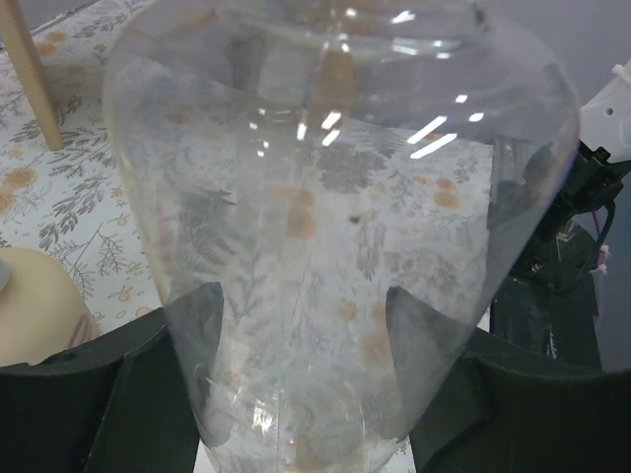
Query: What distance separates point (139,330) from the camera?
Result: 3.6 in
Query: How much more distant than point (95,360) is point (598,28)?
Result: 19.7 in
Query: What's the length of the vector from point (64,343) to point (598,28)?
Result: 30.5 in
